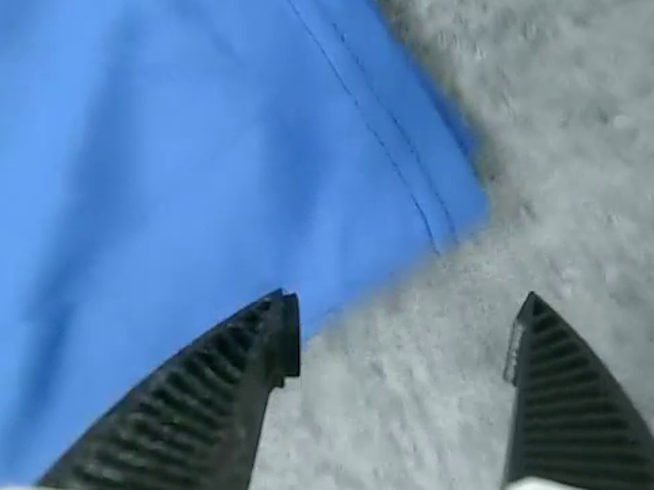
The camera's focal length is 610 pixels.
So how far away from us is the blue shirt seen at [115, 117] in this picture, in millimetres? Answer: About 169 millimetres.
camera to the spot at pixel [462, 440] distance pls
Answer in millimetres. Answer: About 185 millimetres.
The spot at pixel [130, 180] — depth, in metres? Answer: About 0.17 metres.
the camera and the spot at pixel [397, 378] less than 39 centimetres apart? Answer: Yes.
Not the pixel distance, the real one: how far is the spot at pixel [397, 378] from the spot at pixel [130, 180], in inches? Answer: About 4 inches.
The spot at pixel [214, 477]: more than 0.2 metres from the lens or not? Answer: No.
